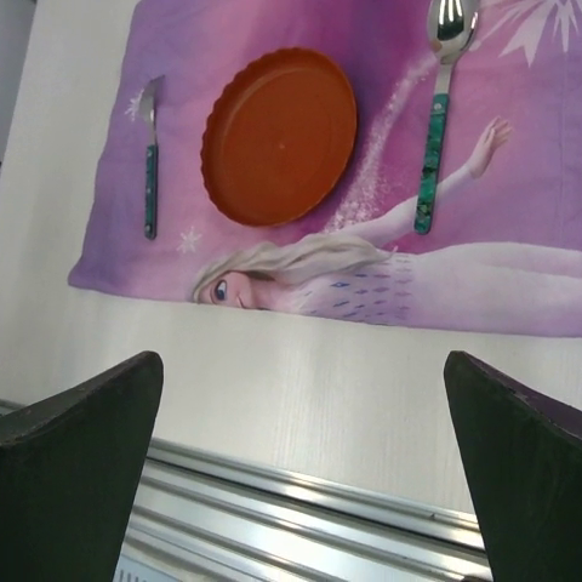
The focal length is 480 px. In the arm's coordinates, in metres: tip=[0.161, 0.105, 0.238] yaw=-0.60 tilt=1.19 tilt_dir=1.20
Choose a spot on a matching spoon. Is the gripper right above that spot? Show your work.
Matching spoon: pixel (435, 121)
Where the gripper would land: (464, 392)
Error right in the image ≈ -0.003 m
Error up in the image ≈ 0.214 m
Image right, in the arm's axes = (cos(yaw), sin(yaw)) = (cos(-0.60), sin(-0.60)) = (0.825, -0.565)
Image up, in the arm's axes = (-sin(yaw), cos(yaw)) = (0.565, 0.825)
Move = error right × image right + error up × image up = -0.003 × (0.825, -0.565) + 0.214 × (0.565, 0.825) = (0.118, 0.178) m
Goal = tip + move = (0.161, 0.105) + (0.118, 0.178) = (0.279, 0.283) m
Length of the move = √(0.118² + 0.178²) = 0.214 m
Lined up (within 0.02 m)? 0.214 ≥ 0.02, so no
